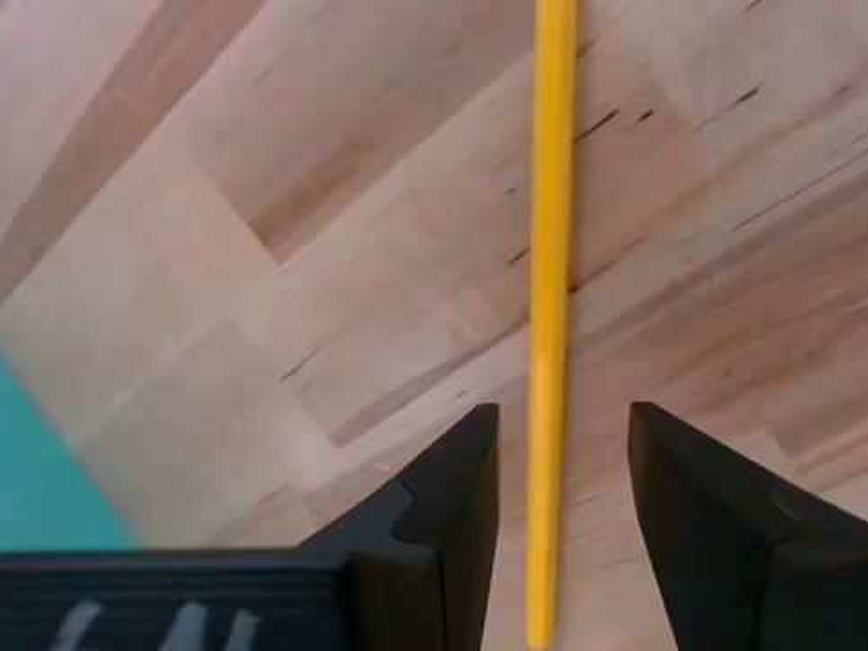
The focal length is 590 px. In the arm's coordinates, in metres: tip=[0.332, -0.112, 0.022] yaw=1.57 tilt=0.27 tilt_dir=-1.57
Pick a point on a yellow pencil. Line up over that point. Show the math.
Yellow pencil: pixel (552, 272)
Where the gripper would land: (597, 362)
Error right in the picture ≈ -0.011 m
Error up in the picture ≈ 0.022 m
Picture right, in the arm's axes = (cos(yaw), sin(yaw)) = (cos(1.57), sin(1.57)) = (0.001, 1.000)
Picture up, in the arm's axes = (-sin(yaw), cos(yaw)) = (-1.000, 0.001)
Move = error right · picture right + error up · picture up = -0.011 · (0.001, 1.000) + 0.022 · (-1.000, 0.001) = (-0.022, -0.011) m
New position = tip + move = (0.332, -0.112) + (-0.022, -0.011) = (0.310, -0.123) m
Length of the move = √((-0.022)² + (-0.011)²) = 0.025 m
Lined up to begin with (within 0.02 m)? 0.025 ≥ 0.02, so no
